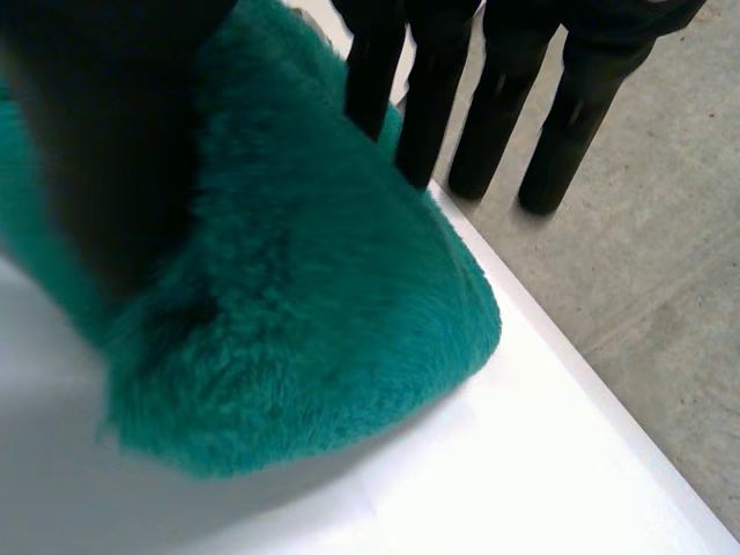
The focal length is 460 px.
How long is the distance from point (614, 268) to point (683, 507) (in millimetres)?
296

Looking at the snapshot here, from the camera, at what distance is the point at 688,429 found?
52.5 centimetres

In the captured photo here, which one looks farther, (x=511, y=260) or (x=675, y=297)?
(x=511, y=260)

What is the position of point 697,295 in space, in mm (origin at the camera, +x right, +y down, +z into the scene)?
(400, 26, 544)

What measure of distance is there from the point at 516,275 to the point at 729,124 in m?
0.32

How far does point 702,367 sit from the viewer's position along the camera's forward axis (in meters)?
0.53

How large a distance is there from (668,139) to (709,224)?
5.04 inches

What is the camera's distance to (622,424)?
472 millimetres

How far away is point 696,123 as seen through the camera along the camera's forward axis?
0.58 metres

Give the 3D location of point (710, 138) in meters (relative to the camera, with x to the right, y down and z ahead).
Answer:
(0.433, -0.171, 0.567)

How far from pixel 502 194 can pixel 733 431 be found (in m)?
0.42

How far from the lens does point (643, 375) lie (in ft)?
1.85

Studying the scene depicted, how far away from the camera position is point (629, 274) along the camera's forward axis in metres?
0.59

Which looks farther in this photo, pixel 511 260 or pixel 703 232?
pixel 511 260

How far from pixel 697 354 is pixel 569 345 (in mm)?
140

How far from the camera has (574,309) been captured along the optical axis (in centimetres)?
62.9

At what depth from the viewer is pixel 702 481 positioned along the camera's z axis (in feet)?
1.67

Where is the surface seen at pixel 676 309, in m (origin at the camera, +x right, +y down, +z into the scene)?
(0.382, 0.044, 0.555)

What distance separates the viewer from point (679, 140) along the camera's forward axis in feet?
1.93

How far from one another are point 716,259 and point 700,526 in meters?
0.30
